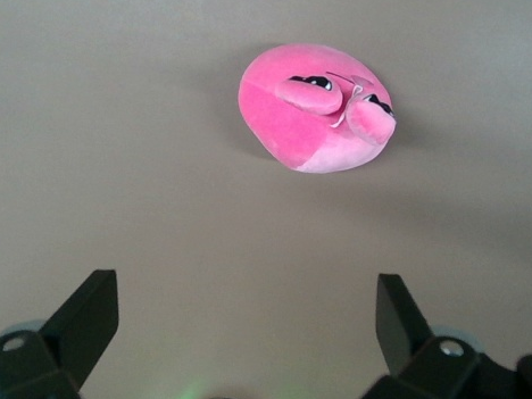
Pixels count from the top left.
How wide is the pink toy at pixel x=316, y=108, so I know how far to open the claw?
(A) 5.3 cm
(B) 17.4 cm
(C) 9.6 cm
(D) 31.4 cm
B
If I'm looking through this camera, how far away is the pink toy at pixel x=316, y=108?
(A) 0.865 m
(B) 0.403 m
B
